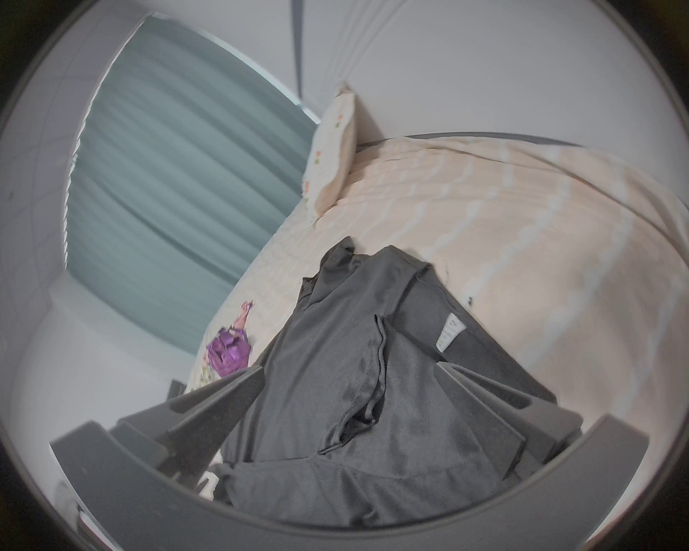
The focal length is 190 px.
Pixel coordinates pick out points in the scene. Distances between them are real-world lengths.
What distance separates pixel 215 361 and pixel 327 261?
53.8 cm

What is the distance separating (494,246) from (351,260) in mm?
202

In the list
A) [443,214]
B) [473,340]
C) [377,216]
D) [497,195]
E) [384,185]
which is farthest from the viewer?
[384,185]

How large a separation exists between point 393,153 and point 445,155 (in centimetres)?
20.5

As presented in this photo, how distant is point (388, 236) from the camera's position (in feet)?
0.952

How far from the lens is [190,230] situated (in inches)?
53.02

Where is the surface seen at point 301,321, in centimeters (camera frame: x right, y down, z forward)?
(-7.2, 7.7, 30.4)

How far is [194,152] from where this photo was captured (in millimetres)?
1035

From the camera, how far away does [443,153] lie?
28.9 centimetres

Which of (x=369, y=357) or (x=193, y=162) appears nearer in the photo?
(x=369, y=357)

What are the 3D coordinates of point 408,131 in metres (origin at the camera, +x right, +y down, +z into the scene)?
(0.151, -0.338, 0.355)

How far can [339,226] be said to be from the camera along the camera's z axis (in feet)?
1.456

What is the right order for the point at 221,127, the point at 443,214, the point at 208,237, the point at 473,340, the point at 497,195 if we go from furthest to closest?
1. the point at 208,237
2. the point at 221,127
3. the point at 443,214
4. the point at 497,195
5. the point at 473,340

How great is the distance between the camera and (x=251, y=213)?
143.1 cm

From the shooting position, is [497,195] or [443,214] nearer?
[497,195]

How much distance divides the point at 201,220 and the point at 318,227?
57.15 inches

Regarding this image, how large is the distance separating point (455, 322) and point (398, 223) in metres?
0.192

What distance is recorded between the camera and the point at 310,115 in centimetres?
109.7

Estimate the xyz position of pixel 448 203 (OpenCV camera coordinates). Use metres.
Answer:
(0.147, -0.102, 0.231)

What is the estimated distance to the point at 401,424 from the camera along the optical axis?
125mm

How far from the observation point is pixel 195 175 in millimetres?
1133

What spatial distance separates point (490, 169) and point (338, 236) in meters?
0.313

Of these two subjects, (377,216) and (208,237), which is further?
(208,237)
